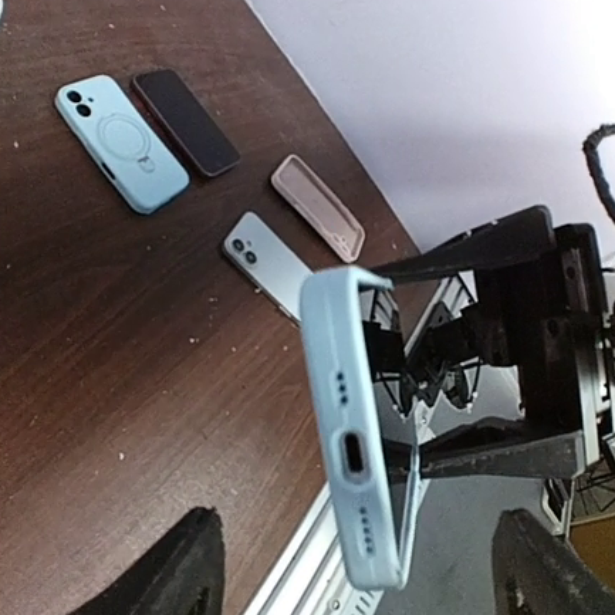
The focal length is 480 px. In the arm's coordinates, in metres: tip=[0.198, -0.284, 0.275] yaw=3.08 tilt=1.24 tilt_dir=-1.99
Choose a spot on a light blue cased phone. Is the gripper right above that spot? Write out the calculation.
Light blue cased phone: pixel (121, 144)
Where the gripper would land: (360, 536)
Gap right in the picture ≈ -0.067 m
Gap up in the picture ≈ 0.332 m
Picture right, in the arm's axes = (cos(yaw), sin(yaw)) = (cos(3.08), sin(3.08)) = (-0.998, 0.062)
Picture up, in the arm's axes = (-sin(yaw), cos(yaw)) = (-0.062, -0.998)
Move = gap right × picture right + gap up × picture up = -0.067 × (-0.998, 0.062) + 0.332 × (-0.062, -0.998) = (0.046, -0.335) m
Target = tip + move = (0.198, -0.284) + (0.046, -0.335) = (0.244, -0.619) m
Length of the move = √(0.046² + (-0.335)²) = 0.338 m
Lined up (within 0.02 m)? 0.338 ≥ 0.02, so no
